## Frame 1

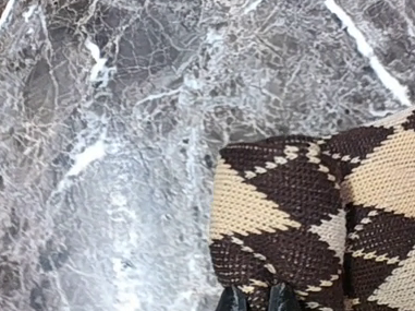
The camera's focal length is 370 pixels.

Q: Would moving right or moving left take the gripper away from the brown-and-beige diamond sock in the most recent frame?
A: left
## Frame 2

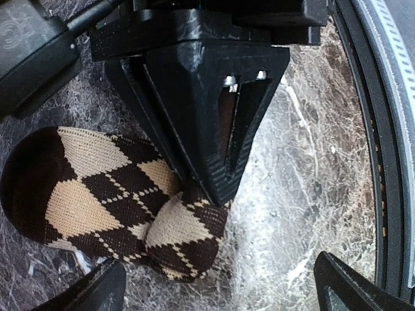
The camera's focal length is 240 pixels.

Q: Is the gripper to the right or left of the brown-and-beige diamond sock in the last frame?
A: right
